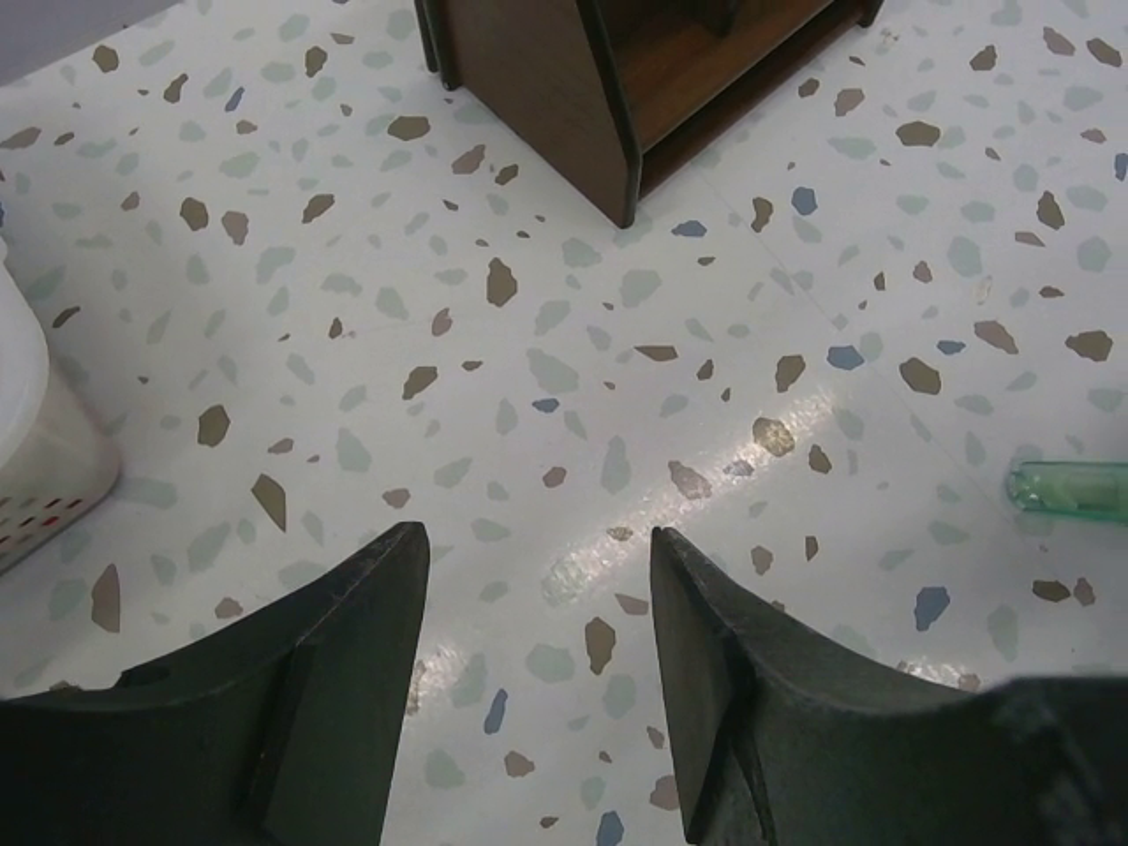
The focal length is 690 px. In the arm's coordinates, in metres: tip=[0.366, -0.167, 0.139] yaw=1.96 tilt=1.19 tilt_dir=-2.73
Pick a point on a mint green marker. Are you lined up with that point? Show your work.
Mint green marker: pixel (1063, 489)
Where the gripper would land if it went straight down: (571, 603)
Gap right in the image ≈ 0.198 m
Gap up in the image ≈ 0.042 m
Image right, in the arm's axes = (cos(yaw), sin(yaw)) = (cos(1.96), sin(1.96)) = (-0.379, 0.925)
Image up, in the arm's axes = (-sin(yaw), cos(yaw)) = (-0.925, -0.379)
Move = gap right × image right + gap up × image up = 0.198 × (-0.379, 0.925) + 0.042 × (-0.925, -0.379) = (-0.114, 0.167) m
Target = tip + move = (0.366, -0.167) + (-0.114, 0.167) = (0.252, 0.000) m
Distance to move = √((-0.114)² + 0.167²) = 0.202 m
Lined up (within 0.02 m)? 0.202 ≥ 0.02, so no
